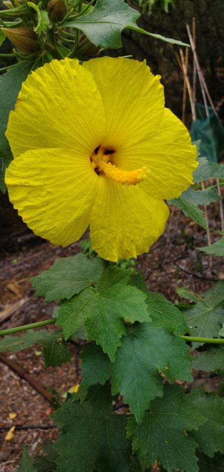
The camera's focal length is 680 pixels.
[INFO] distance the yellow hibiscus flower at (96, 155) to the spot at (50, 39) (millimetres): 92
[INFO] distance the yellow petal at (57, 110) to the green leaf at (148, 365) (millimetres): 211
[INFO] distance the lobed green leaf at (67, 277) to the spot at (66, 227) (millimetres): 104
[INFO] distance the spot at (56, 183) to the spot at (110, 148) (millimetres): 56
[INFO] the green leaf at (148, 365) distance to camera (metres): 0.54
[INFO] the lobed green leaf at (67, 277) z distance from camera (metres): 0.60
